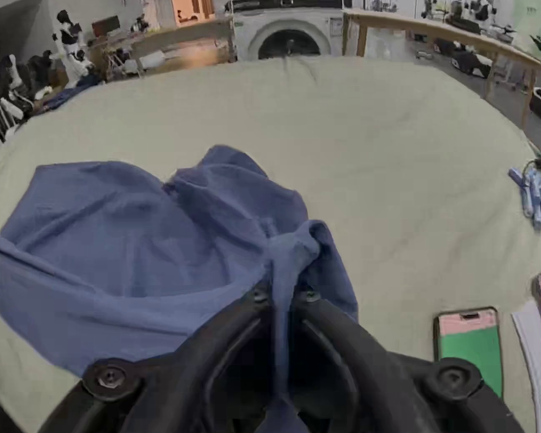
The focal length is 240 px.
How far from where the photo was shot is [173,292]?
171 millimetres

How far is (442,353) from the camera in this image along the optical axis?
0.148 metres

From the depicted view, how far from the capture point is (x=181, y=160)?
13.91 inches

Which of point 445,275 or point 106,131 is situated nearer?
point 445,275

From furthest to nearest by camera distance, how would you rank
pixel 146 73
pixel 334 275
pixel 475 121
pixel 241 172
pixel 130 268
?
1. pixel 146 73
2. pixel 475 121
3. pixel 241 172
4. pixel 130 268
5. pixel 334 275

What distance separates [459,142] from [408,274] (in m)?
0.314

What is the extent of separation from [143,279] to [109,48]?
176.2 cm

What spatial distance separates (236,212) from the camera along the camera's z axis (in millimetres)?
187

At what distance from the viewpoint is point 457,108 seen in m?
0.423

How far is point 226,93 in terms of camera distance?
0.529 metres

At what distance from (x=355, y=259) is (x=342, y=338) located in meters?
0.155

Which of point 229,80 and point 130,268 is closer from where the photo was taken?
point 130,268

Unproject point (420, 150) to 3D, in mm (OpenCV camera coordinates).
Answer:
(244, -100, 323)

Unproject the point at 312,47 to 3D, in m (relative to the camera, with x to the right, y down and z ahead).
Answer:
(0.221, -0.893, 1.029)

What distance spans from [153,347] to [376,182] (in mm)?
298

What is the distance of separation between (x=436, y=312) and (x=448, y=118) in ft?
1.423

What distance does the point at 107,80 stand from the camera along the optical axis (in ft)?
9.134

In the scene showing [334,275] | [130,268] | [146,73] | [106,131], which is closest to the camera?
[334,275]

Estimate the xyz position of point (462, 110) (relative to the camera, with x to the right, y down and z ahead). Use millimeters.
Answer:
(483, -246, 418)

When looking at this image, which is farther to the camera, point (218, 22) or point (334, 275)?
point (218, 22)

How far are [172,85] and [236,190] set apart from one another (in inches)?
25.26

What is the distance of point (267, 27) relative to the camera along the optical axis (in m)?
0.943

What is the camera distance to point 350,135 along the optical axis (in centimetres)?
36.0
